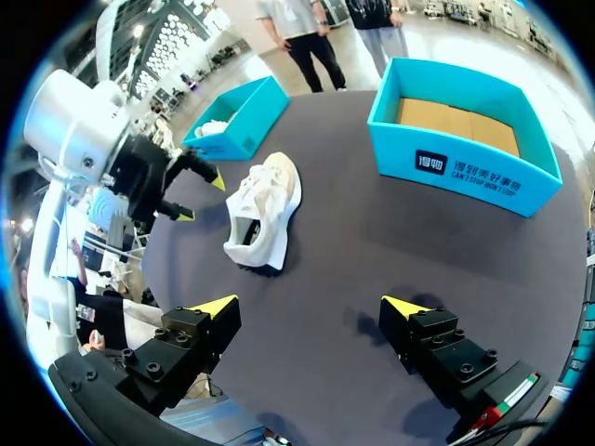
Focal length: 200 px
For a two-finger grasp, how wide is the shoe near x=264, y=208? About 14.2 centimeters across.
